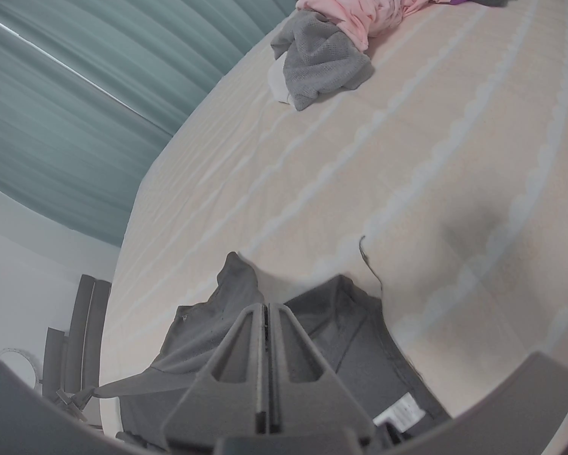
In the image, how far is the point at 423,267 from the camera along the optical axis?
0.122m

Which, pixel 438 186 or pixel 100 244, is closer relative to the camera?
pixel 438 186

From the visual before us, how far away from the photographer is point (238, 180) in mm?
300

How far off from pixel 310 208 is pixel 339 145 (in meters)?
0.078

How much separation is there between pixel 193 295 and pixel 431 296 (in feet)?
0.924

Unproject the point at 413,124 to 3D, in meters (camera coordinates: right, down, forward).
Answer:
(0.126, -0.093, 0.155)

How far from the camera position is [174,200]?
468 mm

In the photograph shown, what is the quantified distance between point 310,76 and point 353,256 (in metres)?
0.251

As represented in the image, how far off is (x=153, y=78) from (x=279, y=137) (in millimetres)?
1294

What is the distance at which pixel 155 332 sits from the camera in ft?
0.981

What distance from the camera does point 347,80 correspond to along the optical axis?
204 mm

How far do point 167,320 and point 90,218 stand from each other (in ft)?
7.320

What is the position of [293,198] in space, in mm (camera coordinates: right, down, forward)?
(11, -32, 217)

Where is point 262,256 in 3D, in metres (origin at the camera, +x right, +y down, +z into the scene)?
(-0.023, 0.032, 0.214)

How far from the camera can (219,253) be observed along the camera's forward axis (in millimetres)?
263

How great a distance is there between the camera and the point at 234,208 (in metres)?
0.281

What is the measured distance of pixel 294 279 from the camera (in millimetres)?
182

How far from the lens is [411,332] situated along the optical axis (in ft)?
0.369

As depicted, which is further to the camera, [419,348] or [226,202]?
[226,202]

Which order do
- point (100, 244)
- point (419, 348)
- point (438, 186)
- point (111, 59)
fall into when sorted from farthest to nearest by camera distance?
point (100, 244) > point (111, 59) > point (438, 186) > point (419, 348)

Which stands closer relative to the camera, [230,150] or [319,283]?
[319,283]

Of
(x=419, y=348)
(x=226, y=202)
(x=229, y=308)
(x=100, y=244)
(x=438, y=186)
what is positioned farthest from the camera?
(x=100, y=244)
